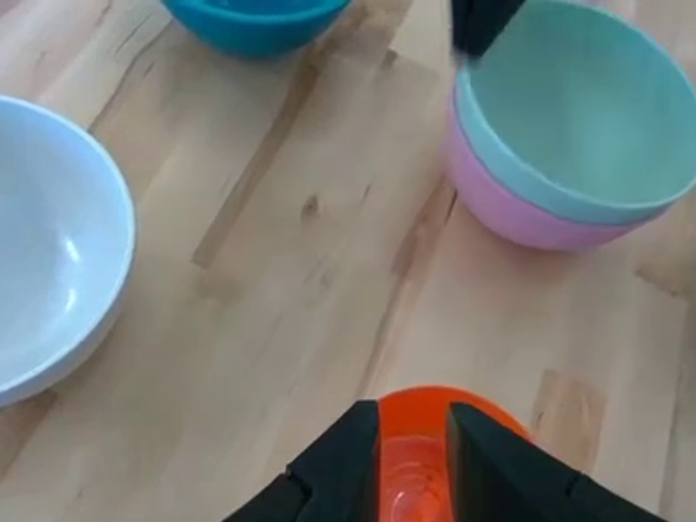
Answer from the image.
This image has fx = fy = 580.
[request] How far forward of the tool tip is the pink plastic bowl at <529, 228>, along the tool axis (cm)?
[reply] 22.4 centimetres in the pointing direction.
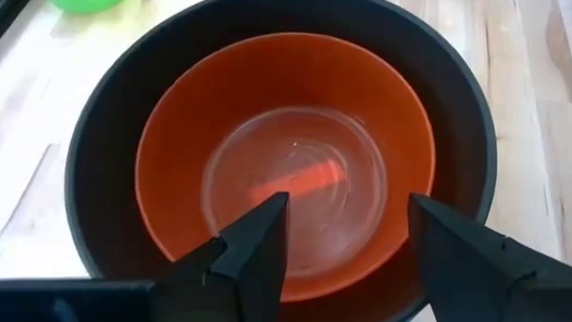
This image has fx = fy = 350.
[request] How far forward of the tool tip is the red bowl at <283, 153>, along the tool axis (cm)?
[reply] 6.8 centimetres in the pointing direction.
